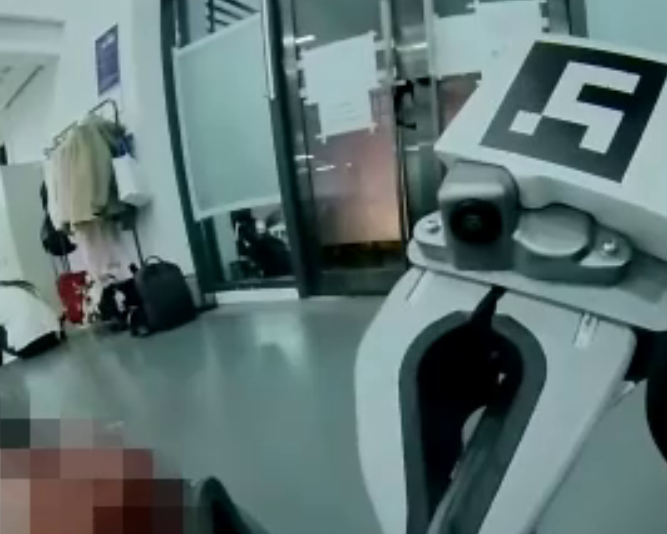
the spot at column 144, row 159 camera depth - 244cm.
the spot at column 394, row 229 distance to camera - 206cm.
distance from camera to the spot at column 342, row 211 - 219cm.
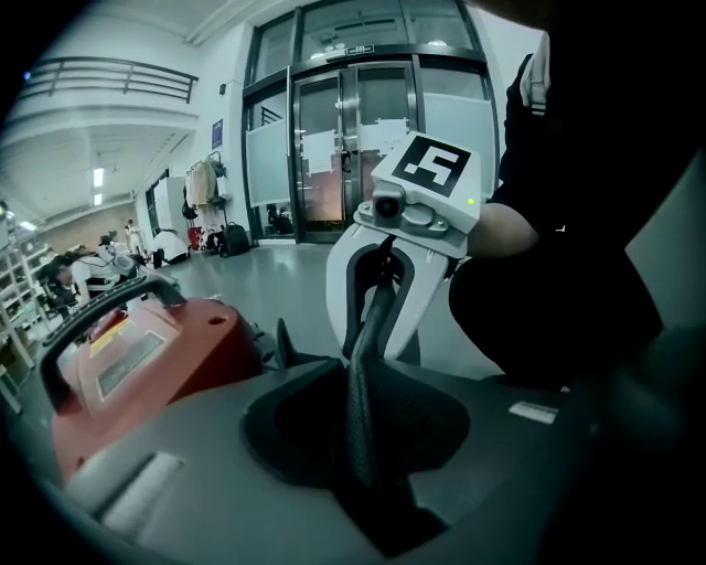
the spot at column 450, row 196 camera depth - 10cm.
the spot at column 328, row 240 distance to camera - 209cm.
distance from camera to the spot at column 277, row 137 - 167cm.
